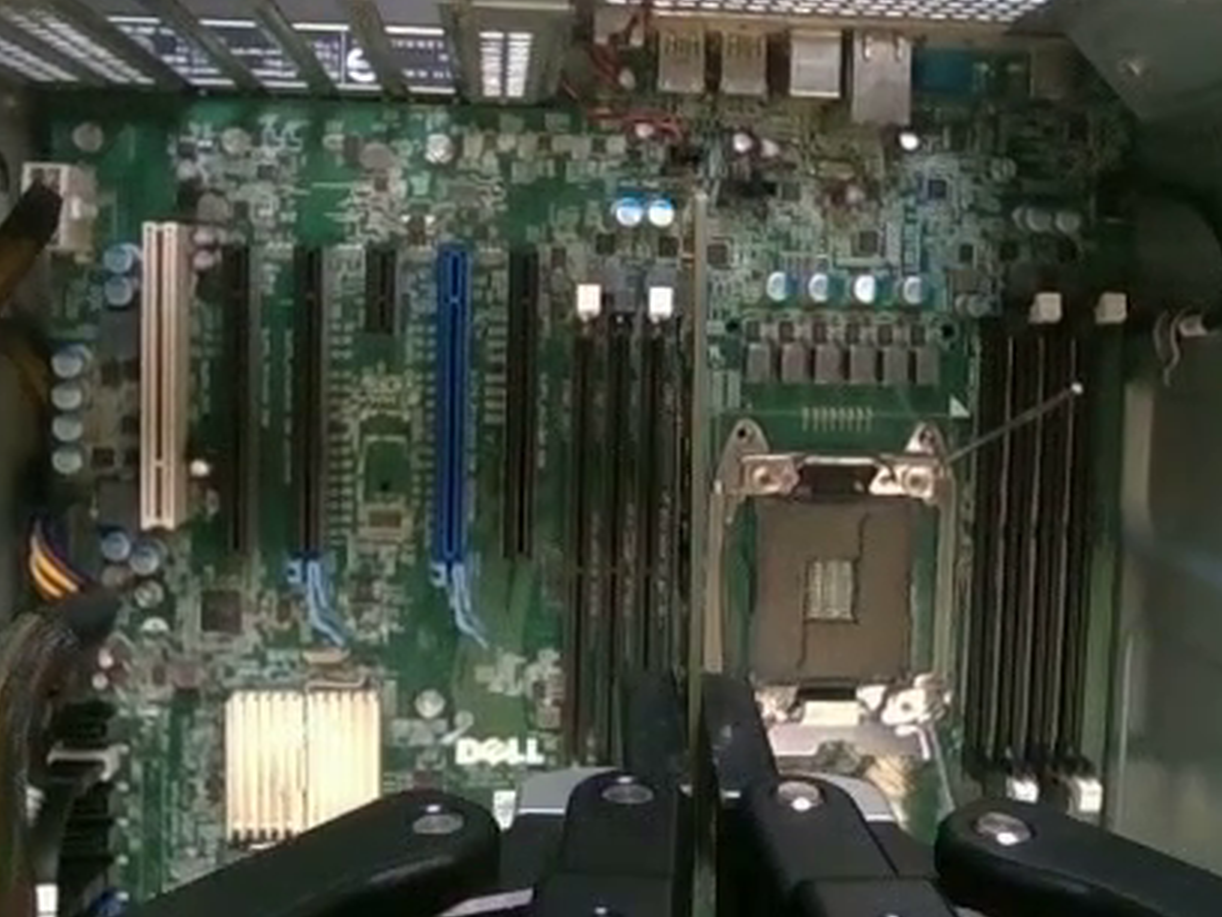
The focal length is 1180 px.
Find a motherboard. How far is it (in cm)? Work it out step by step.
Location: (462, 412)
Edge pixels: (54, 500), (1097, 445)
Size in the image = √((1097 − 54)² + (500 − 445)²) = 1044 px
Real size ≈ 31.4 cm
Distance from the camera = focal length × real size / size in the image = 1180 × 31.4 / 1044 = 35.5 cm
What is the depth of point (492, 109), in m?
0.35
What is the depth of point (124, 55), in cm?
29.7
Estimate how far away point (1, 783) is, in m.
0.27
